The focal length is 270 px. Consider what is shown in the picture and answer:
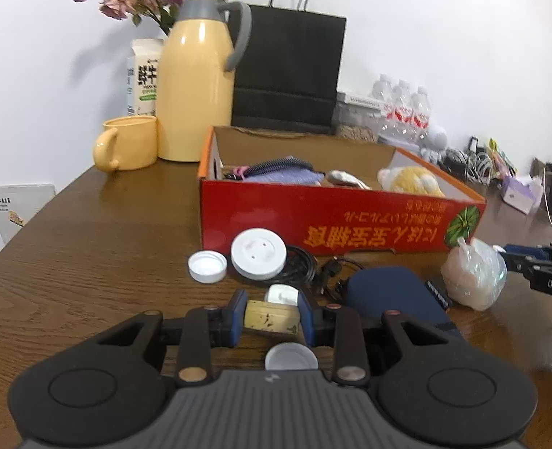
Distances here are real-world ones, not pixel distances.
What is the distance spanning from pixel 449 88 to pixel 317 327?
893mm

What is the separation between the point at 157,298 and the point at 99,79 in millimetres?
695

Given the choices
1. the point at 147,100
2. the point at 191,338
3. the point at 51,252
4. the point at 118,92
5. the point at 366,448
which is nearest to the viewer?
the point at 366,448

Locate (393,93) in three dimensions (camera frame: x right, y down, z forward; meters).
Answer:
(0.325, -0.362, 0.637)

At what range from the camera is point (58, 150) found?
61.0 cm

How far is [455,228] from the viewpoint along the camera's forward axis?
0.873ft

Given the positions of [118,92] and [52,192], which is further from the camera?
[52,192]

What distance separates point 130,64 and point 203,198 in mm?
444

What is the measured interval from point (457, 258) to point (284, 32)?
536 millimetres

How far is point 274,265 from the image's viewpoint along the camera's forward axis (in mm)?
192

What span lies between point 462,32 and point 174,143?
0.913 meters

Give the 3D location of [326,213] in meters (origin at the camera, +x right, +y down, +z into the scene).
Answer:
(0.041, -0.009, 0.220)

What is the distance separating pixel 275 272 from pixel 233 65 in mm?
353

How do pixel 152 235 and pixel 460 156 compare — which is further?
pixel 460 156

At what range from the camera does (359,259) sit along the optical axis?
0.250 metres

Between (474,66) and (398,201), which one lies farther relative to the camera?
(474,66)

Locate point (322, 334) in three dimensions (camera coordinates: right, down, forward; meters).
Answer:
(0.018, 0.042, 0.098)

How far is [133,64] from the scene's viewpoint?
40.4 cm

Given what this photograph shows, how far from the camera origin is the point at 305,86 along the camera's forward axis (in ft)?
1.741

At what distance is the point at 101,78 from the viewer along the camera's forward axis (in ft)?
1.770

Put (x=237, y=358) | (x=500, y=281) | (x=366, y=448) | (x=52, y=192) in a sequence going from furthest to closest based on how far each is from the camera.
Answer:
1. (x=52, y=192)
2. (x=500, y=281)
3. (x=237, y=358)
4. (x=366, y=448)

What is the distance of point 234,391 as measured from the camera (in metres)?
0.053

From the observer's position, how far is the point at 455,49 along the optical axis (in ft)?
1.885
